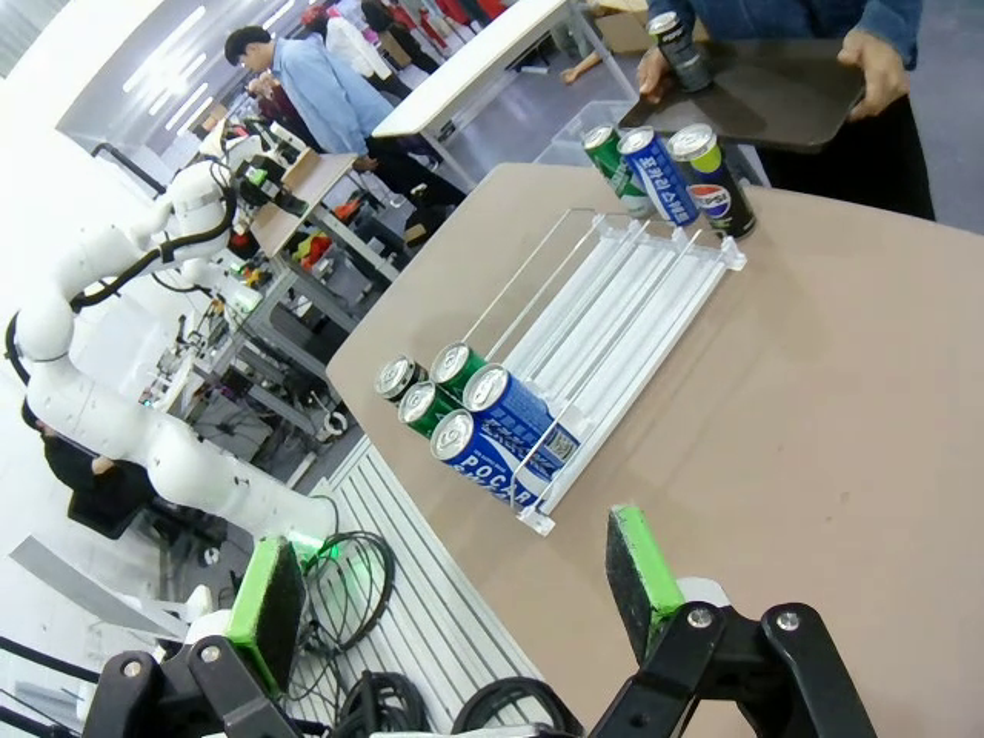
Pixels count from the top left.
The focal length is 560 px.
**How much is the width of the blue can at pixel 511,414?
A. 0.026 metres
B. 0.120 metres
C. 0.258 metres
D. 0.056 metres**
D.

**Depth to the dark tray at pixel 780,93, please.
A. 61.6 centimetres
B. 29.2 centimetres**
A.

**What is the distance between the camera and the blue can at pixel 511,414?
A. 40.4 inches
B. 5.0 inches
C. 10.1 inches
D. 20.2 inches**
D.

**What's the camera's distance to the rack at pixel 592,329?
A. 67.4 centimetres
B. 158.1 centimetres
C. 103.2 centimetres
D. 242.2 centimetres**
A.

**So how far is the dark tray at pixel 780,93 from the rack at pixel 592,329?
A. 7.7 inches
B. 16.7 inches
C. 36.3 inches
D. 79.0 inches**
B.

